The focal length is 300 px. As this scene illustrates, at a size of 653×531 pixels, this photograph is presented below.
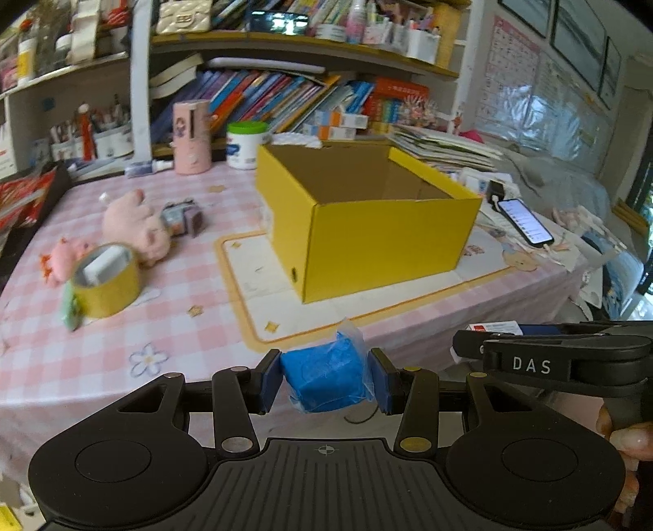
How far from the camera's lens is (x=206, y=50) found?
0.582 m

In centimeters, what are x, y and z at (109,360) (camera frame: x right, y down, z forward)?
(-21.6, 7.8, 23.7)

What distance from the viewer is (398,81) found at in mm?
851

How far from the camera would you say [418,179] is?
0.472m

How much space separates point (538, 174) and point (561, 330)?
1692 millimetres

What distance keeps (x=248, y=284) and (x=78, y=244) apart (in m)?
0.244

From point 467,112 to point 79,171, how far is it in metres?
1.617

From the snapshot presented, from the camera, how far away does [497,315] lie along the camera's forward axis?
1.468ft

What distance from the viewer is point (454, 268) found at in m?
0.433

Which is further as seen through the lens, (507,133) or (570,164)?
(570,164)

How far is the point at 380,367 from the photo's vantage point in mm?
116

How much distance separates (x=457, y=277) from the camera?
0.425 m

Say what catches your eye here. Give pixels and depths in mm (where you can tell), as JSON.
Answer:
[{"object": "yellow tape roll", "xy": [106, 281], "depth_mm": 263}, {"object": "small grey toy", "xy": [181, 216], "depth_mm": 396}, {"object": "pink plush pig", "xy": [135, 225], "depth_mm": 326}, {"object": "lit phone", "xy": [524, 220], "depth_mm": 602}, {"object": "pink cylinder", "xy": [191, 136], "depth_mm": 555}, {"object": "white box", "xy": [494, 326]}]

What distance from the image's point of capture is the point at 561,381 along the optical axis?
0.096 metres

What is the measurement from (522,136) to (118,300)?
2.111 meters

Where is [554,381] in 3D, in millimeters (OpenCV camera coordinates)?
(98, 43, 101)

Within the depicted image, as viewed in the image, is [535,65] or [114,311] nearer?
[114,311]

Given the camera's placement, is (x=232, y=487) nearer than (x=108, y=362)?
Yes
